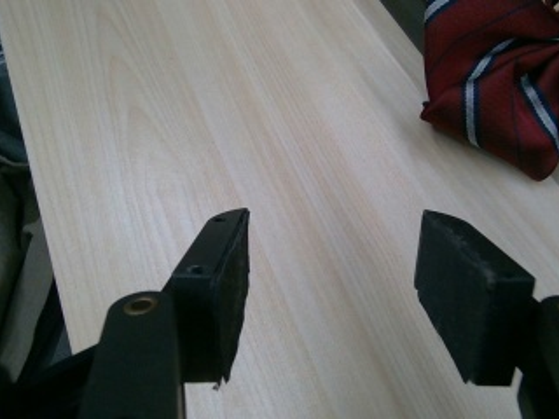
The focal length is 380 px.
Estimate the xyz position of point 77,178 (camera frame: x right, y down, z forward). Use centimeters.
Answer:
(-11.5, -1.7, 22.0)

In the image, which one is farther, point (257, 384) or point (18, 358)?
point (18, 358)

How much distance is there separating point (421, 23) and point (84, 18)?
0.216 m

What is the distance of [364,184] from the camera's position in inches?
7.46

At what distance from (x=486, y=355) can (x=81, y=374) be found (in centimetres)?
7.5

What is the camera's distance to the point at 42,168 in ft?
0.744

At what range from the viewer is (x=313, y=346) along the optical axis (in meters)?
0.172

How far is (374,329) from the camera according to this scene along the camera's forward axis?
169 millimetres

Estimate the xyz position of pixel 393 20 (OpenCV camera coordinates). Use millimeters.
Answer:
(66, -109, 214)

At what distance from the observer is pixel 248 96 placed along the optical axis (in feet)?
0.709

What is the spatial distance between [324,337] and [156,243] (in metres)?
0.098

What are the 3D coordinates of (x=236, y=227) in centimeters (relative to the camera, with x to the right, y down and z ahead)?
(-1.0, 0.5, 9.4)

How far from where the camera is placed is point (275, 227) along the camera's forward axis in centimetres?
19.1

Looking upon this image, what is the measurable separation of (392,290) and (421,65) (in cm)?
12.3

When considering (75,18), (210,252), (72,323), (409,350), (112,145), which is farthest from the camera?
(75,18)

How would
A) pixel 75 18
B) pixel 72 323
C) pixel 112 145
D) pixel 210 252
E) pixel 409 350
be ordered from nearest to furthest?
pixel 210 252, pixel 409 350, pixel 72 323, pixel 112 145, pixel 75 18

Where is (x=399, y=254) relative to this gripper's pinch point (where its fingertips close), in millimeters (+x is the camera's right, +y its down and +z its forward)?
(43, 12, 65)

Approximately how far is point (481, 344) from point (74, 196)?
21.5cm

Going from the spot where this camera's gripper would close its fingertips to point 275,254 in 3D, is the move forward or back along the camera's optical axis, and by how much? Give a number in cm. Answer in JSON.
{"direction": "forward", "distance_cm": 7.6}

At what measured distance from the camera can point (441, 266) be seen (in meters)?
0.089

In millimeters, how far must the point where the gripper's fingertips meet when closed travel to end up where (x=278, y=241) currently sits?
79

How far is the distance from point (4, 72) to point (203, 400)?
0.310m

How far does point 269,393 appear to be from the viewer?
16.9 centimetres

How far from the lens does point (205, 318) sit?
0.238 feet

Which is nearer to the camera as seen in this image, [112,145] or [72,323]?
[72,323]

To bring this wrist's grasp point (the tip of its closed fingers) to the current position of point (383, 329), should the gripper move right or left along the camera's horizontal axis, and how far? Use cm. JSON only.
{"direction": "right", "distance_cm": 3.3}
